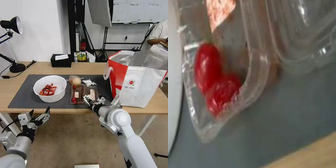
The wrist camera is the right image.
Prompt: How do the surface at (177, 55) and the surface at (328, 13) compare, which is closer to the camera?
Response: surface at (328, 13)

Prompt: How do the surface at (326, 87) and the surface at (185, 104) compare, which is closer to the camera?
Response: surface at (326, 87)

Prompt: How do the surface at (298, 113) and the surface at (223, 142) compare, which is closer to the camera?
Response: surface at (298, 113)

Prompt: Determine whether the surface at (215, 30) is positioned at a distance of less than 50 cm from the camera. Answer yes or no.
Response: Yes.

